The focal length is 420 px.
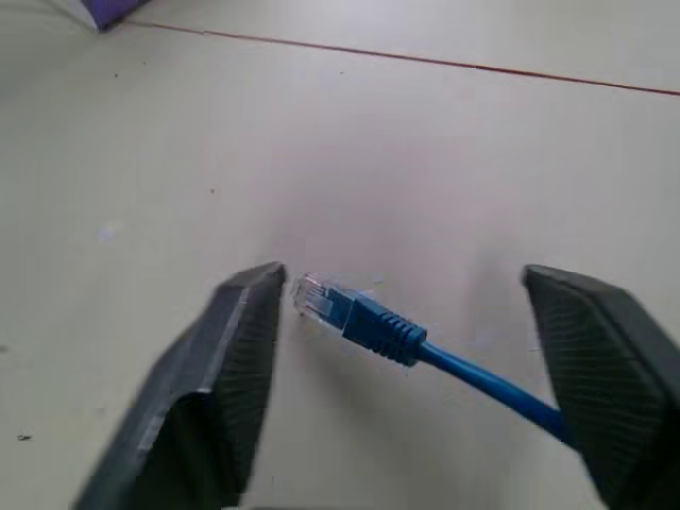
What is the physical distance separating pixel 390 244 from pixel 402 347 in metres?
0.046

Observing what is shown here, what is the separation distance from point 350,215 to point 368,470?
0.076 metres

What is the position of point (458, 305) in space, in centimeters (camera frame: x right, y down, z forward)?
(3.5, 1.4, 11.9)

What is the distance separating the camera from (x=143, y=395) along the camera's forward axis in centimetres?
6.1

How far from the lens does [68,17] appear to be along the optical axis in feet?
0.713

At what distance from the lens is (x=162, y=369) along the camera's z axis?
65mm

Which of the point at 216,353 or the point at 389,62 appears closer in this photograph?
the point at 216,353

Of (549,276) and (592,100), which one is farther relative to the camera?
(592,100)

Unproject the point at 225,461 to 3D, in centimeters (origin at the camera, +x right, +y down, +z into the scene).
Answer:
(-1.7, 3.2, 6.5)

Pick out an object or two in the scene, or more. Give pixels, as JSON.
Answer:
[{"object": "blue Ethernet cable", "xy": [377, 324]}, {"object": "table", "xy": [478, 159]}]

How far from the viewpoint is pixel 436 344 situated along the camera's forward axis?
0.111m

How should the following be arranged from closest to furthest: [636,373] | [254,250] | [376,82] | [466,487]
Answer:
[636,373] → [466,487] → [254,250] → [376,82]

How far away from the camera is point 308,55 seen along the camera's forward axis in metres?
0.192

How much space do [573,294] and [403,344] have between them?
3.6cm

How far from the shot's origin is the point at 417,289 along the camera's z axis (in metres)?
0.123

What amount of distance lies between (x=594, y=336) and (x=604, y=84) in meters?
0.152

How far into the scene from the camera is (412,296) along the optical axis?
12.1 cm

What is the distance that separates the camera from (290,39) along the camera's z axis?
20.0 centimetres
